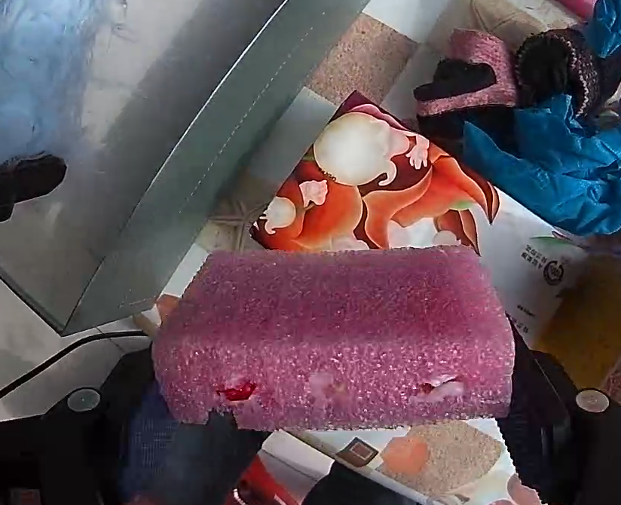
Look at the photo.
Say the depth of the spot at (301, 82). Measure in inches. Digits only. 10.7
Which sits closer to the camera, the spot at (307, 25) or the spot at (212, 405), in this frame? spot at (212, 405)
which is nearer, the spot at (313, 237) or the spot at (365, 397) spot at (365, 397)
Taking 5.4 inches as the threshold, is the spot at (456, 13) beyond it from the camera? Yes
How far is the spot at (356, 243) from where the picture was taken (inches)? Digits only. 8.7
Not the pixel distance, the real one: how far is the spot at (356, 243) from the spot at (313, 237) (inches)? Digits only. 0.8
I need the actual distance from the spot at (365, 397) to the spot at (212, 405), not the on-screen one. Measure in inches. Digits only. 1.2
